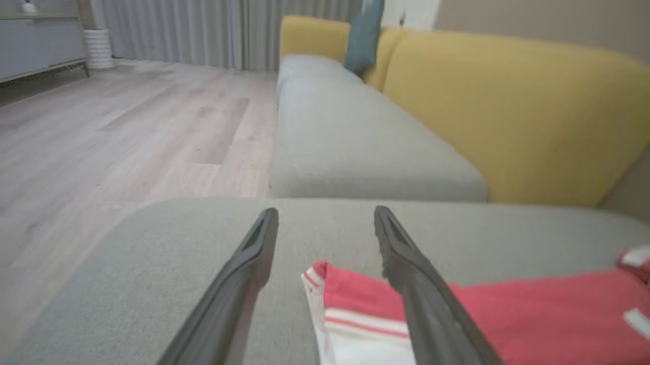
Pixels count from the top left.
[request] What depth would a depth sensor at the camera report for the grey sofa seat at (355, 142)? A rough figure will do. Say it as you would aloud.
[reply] Twenty-six inches.
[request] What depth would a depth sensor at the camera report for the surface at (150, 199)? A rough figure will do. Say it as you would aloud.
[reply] Thirty-six inches.
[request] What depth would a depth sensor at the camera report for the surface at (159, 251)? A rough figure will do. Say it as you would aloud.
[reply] Twelve inches.
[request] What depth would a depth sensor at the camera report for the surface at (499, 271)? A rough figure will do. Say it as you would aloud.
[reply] Twelve inches.
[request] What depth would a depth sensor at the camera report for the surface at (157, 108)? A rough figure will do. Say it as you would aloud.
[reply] Sixty-seven inches.
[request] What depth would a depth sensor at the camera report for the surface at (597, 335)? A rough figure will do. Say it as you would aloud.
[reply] Nine inches.
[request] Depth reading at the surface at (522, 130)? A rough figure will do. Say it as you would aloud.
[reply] Twenty-four inches.
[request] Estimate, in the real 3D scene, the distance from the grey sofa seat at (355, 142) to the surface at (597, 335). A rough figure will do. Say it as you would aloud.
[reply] Twenty-two inches.
